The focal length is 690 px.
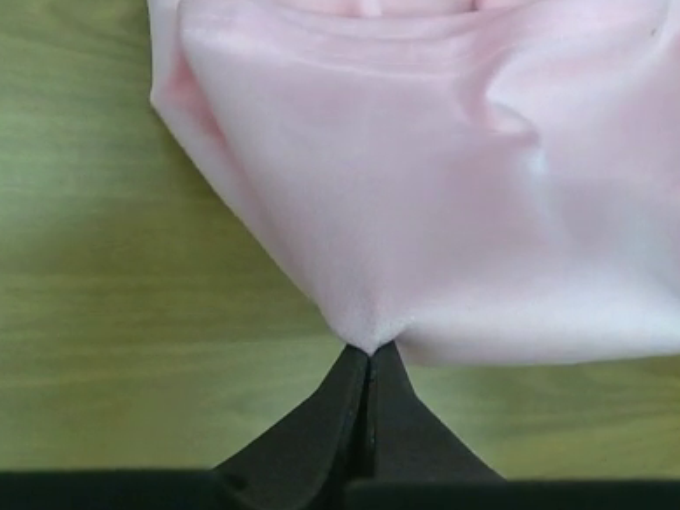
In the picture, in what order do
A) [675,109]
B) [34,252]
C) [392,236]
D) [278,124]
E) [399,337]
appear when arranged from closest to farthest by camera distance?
[399,337] → [392,236] → [278,124] → [34,252] → [675,109]

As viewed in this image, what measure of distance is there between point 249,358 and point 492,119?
0.133 meters

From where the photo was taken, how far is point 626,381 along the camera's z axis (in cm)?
34.8

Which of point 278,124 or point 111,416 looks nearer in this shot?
point 278,124

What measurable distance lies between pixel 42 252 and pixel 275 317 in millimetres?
88

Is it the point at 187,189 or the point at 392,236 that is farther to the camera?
the point at 187,189

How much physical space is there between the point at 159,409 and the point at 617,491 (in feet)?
0.831

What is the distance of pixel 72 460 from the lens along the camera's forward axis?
0.257m

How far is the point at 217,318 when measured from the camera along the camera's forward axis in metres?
0.272

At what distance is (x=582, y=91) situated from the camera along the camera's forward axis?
10.87 inches

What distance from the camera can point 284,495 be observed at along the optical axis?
69mm

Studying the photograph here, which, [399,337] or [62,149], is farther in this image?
[62,149]

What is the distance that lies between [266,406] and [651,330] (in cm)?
15.4

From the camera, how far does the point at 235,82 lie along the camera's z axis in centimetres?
23.5

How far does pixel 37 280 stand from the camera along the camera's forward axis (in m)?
0.249

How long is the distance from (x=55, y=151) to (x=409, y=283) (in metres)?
0.151

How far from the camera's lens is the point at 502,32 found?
28.0 centimetres

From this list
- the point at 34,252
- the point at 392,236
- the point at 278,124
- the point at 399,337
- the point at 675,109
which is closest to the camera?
the point at 399,337

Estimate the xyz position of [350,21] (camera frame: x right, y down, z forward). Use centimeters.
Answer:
(0.4, -9.2, 27.2)

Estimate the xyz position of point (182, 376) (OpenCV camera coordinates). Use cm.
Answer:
(-6.0, 4.7, 26.9)

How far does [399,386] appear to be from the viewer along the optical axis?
0.367 ft

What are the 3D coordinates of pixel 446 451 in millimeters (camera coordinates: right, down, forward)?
(13, 24, 84)

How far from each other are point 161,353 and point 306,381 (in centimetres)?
6.0
